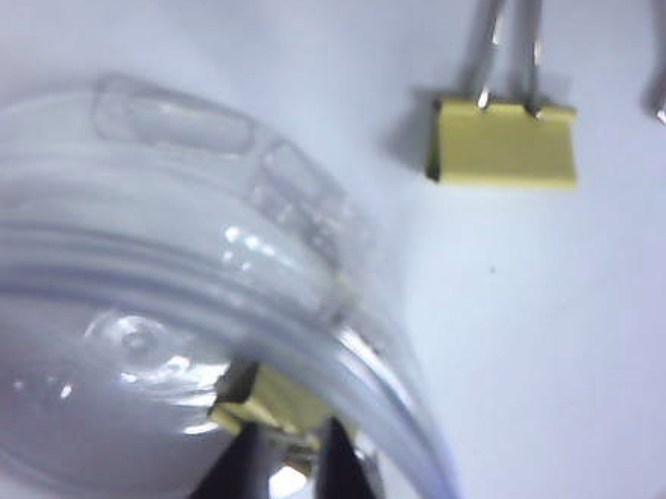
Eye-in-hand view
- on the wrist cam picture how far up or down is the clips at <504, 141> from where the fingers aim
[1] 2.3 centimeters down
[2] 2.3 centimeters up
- [2] 2.3 centimeters up
